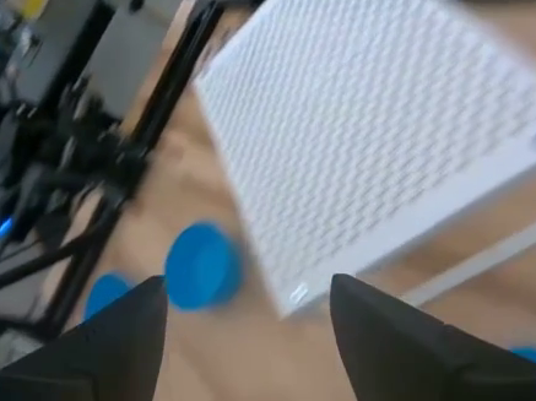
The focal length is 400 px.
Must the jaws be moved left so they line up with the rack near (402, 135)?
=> no
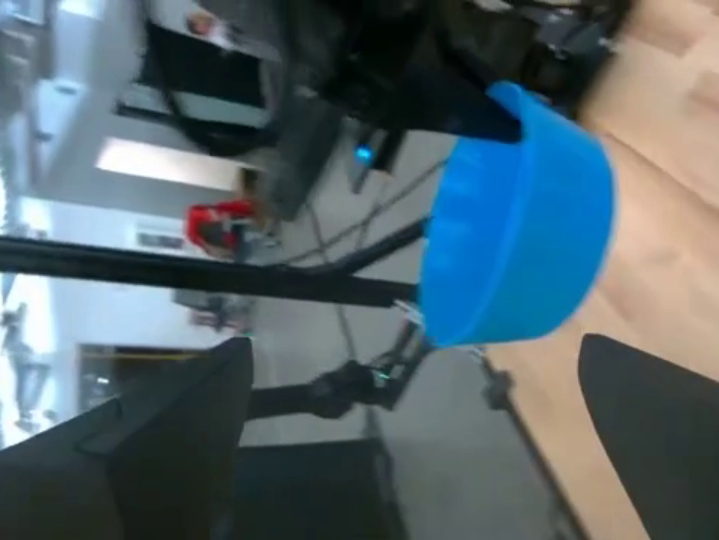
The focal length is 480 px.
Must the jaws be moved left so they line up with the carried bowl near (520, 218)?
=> no
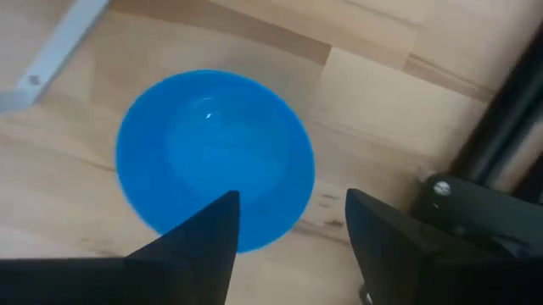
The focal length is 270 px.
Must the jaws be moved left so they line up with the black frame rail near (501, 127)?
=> no
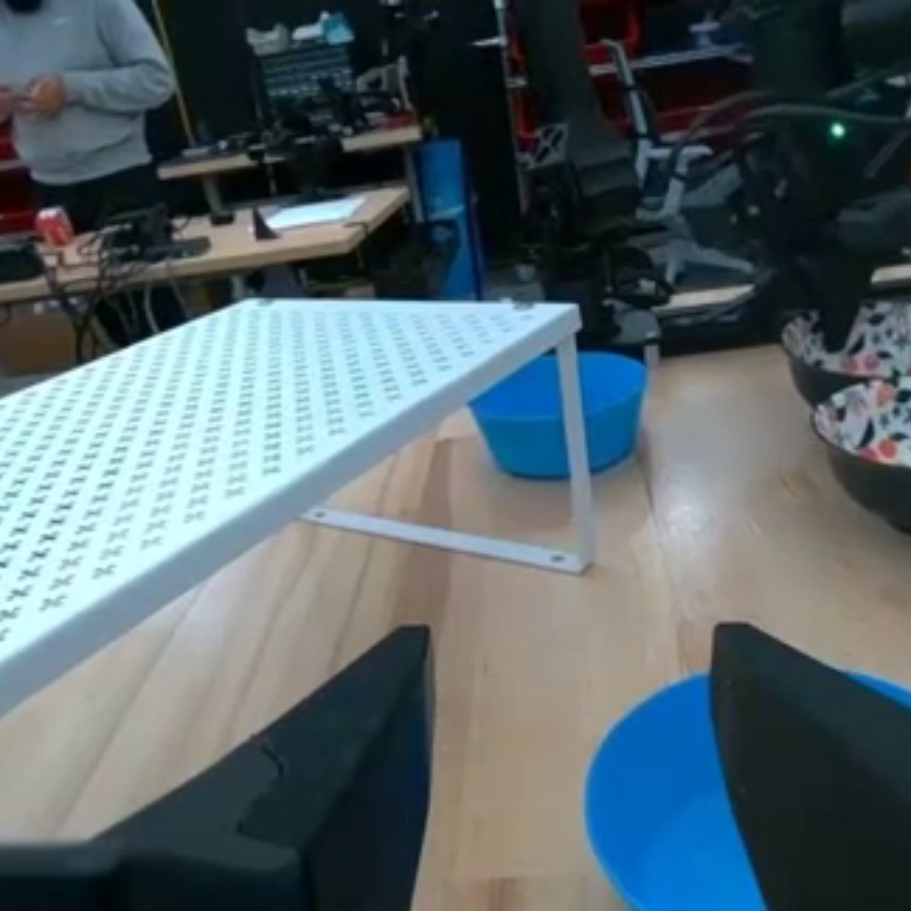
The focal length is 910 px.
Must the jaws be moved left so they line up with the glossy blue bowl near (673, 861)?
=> no
